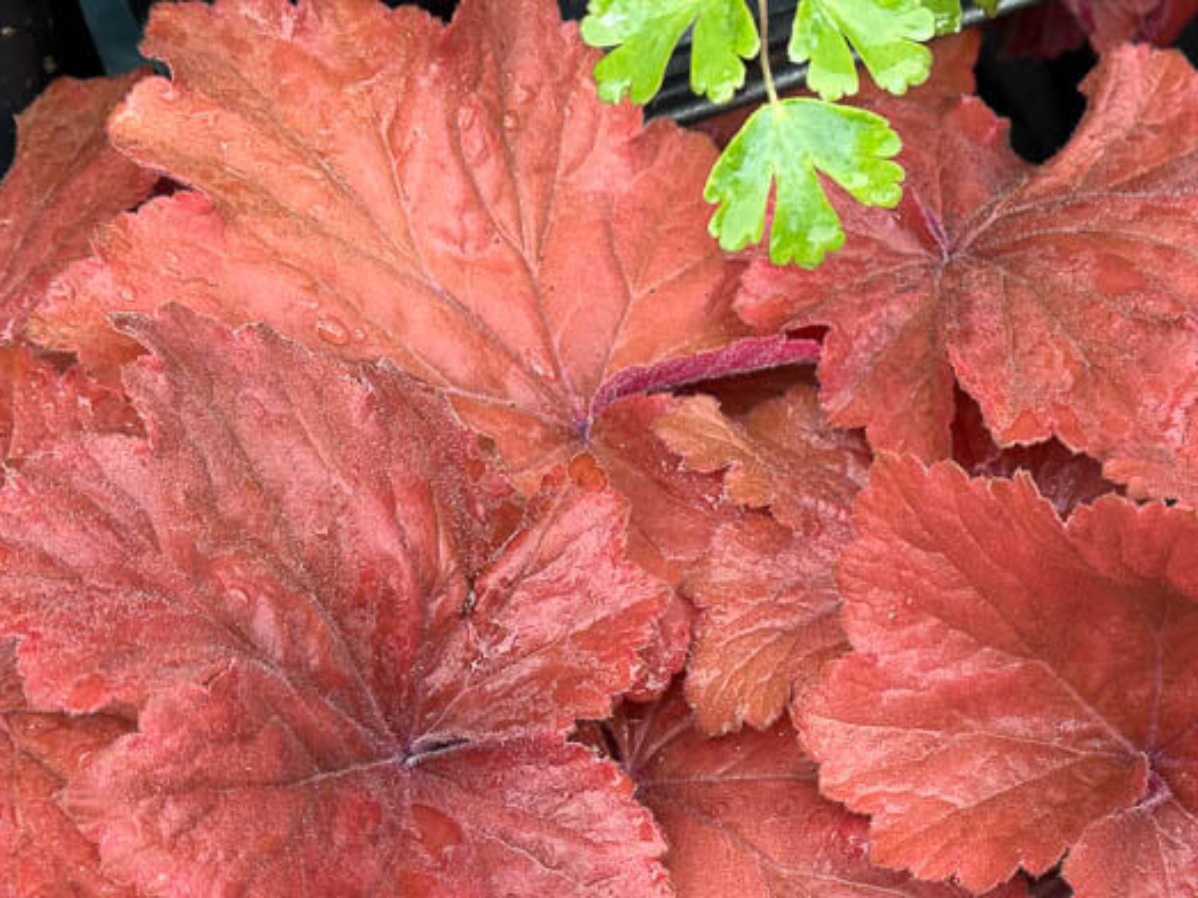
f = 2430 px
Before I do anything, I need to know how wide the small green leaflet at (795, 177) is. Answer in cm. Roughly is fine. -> 3 centimetres
